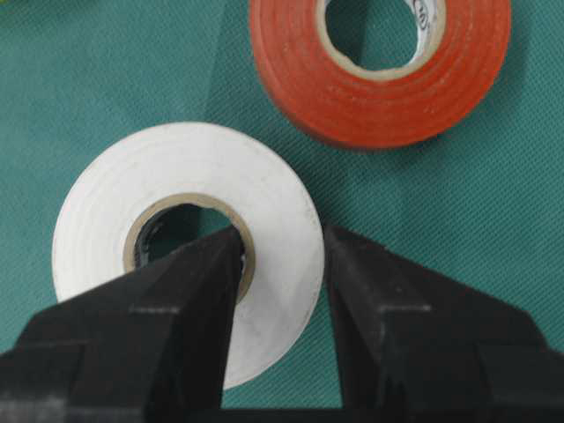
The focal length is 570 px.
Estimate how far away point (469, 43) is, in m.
0.161
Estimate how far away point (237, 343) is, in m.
0.153
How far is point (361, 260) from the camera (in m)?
0.116
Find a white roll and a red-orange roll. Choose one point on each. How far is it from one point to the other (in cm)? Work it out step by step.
White roll: at (206, 165), depth ≈ 14.9 cm
Red-orange roll: at (351, 106), depth ≈ 16.1 cm
Offset across the image ≈ 4.3 cm
Depth offset = 16.1 - 14.9 = 1.2 cm
Total distance = √(offset across the image² + depth offset²) = √(4.3² + 1.2²) = 4.5 cm
